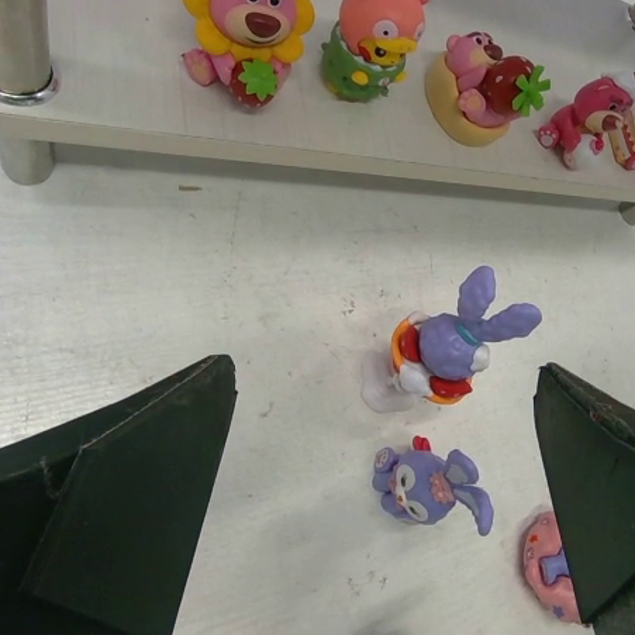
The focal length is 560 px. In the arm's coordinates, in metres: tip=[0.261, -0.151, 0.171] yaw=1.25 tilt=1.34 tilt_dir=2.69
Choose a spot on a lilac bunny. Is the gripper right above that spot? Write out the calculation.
Lilac bunny: pixel (452, 338)
Going straight down, the gripper lands at: (239, 452)
Gap right in the image ≈ 0.077 m
Gap up in the image ≈ 0.051 m
Image right, in the arm's axes = (cos(yaw), sin(yaw)) = (cos(1.25), sin(1.25)) = (0.315, 0.949)
Image up, in the arm's axes = (-sin(yaw), cos(yaw)) = (-0.949, 0.315)
Move = gap right × image right + gap up × image up = 0.077 × (0.315, 0.949) + 0.051 × (-0.949, 0.315) = (-0.024, 0.089) m
New position = tip + move = (0.261, -0.151) + (-0.024, 0.089) = (0.237, -0.062) m
Distance to move = √((-0.024)² + 0.089²) = 0.092 m
Lined up (within 0.02 m)? 0.092 ≥ 0.02, so no
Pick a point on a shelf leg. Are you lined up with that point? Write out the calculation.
Shelf leg: pixel (7, 66)
Going straight down, the gripper lands at: (239, 452)
Gap right in the image ≈ -0.121 m
Gap up in the image ≈ 0.114 m
Image right, in the arm's axes = (cos(yaw), sin(yaw)) = (cos(1.25), sin(1.25)) = (0.315, 0.949)
Image up, in the arm's axes = (-sin(yaw), cos(yaw)) = (-0.949, 0.315)
Move = gap right × image right + gap up × image up = -0.121 × (0.315, 0.949) + 0.114 × (-0.949, 0.315) = (-0.146, -0.079) m
New position = tip + move = (0.261, -0.151) + (-0.146, -0.079) = (0.115, -0.230) m
Distance to move = √((-0.146)² + (-0.079)²) = 0.166 m
Lined up (within 0.02 m)? 0.166 ≥ 0.02, so no
